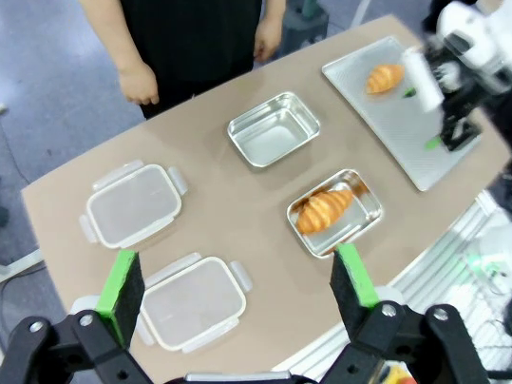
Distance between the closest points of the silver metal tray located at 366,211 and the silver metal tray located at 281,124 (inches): 3.9 in
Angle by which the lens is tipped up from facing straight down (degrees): 20°
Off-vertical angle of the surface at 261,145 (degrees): 88°
